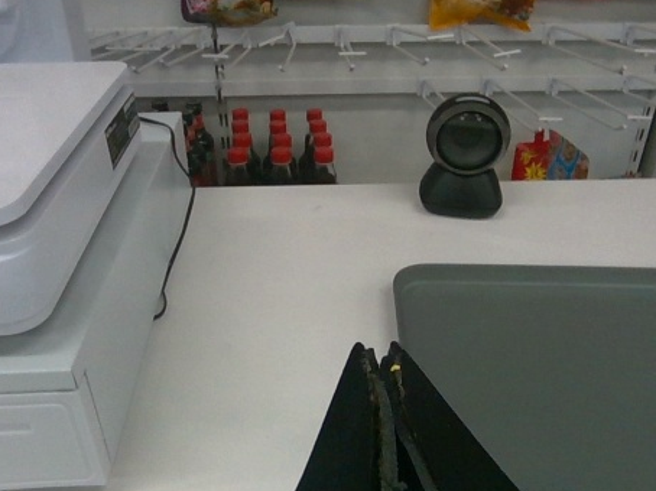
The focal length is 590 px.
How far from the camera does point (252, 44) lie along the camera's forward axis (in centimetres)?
104.8

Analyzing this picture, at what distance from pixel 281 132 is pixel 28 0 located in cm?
52.2

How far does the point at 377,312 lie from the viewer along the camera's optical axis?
52.5 cm

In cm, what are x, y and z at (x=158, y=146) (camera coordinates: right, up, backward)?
(-16.7, 9.8, -57.2)

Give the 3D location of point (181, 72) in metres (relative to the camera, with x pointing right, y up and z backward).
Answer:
(-0.272, 0.322, -1.077)

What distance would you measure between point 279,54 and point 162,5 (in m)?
0.221

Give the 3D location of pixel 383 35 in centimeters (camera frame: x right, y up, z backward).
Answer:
(10.1, 38.6, -106.3)

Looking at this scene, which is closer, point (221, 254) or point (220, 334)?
point (220, 334)

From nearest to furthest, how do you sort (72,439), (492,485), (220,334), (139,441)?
(492,485)
(72,439)
(139,441)
(220,334)

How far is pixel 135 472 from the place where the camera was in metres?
0.375

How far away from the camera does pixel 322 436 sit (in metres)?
0.076

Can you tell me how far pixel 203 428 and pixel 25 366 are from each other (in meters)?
0.143

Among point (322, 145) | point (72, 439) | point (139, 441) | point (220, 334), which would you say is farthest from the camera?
point (322, 145)

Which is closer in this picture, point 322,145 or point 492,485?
point 492,485

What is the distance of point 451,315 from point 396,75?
711 millimetres

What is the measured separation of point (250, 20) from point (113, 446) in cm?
81.5

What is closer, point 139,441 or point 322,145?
point 139,441

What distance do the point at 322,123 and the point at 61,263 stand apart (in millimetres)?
746

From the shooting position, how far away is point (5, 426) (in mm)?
318

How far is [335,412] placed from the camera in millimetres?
80

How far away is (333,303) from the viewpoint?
53.5 centimetres

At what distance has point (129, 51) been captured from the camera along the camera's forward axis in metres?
1.044

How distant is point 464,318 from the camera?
0.513 meters
